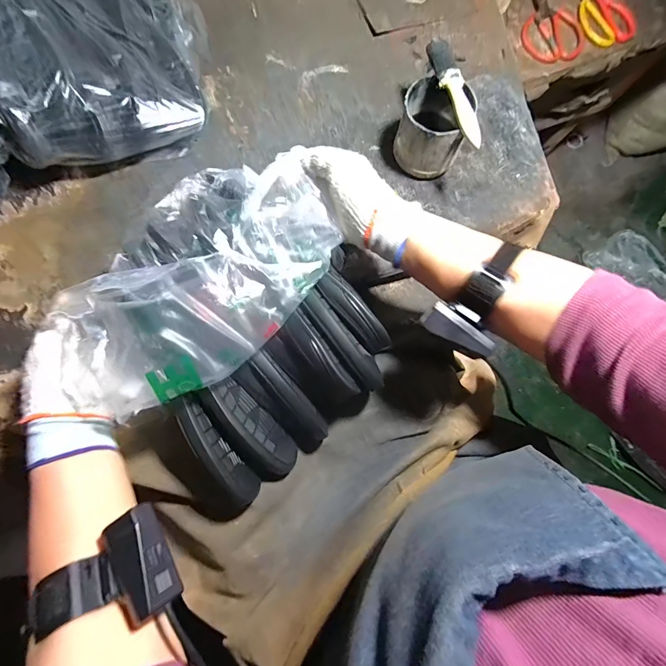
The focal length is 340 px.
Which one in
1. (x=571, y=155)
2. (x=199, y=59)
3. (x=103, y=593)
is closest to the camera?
(x=103, y=593)

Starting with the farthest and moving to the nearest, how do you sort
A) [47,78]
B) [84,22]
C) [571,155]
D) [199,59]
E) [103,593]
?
[571,155], [199,59], [84,22], [47,78], [103,593]

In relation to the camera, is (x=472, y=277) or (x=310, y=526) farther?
(x=310, y=526)

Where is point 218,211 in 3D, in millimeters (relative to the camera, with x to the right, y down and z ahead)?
(-115, -123, 344)

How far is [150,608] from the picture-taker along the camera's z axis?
236mm

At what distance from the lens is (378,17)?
1.783ft

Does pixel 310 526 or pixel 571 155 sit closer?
pixel 310 526

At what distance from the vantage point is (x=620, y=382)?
24.2cm

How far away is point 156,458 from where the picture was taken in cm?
41.9

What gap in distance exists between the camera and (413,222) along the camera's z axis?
0.343 meters

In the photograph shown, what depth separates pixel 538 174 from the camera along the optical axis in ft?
1.634

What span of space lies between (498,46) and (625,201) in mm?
962

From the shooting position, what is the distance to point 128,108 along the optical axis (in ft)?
1.353

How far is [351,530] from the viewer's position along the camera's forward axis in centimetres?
38.0

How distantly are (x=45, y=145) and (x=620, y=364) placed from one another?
23.96 inches

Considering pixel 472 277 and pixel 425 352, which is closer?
pixel 472 277

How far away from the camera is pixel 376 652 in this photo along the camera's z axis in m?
0.209

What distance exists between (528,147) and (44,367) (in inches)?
26.18

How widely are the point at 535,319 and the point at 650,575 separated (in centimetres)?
18.1

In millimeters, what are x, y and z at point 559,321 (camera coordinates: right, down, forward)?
(188, -10, 279)

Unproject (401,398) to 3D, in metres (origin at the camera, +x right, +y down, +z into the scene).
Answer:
(0.094, 0.089, 0.469)

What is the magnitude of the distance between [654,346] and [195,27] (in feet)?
2.214

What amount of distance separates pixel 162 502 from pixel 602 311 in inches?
19.14
